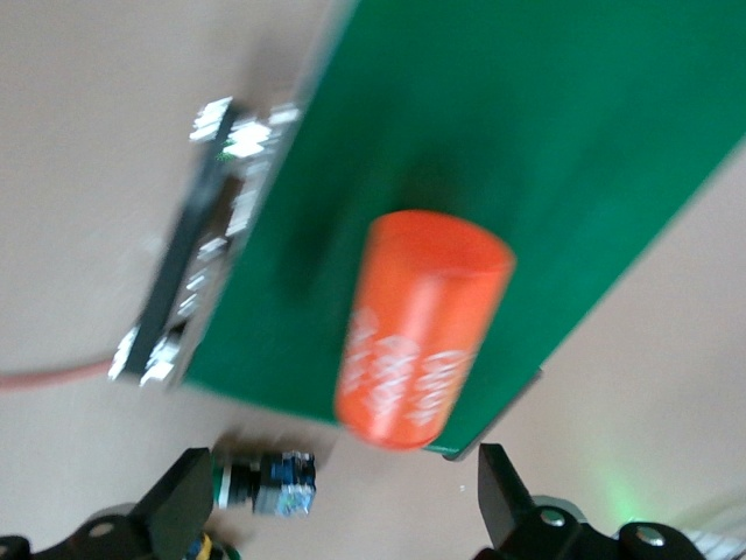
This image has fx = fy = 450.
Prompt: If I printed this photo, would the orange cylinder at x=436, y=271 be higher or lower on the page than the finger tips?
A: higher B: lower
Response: A

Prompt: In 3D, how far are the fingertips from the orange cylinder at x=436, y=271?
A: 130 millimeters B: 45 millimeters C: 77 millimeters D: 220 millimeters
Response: C

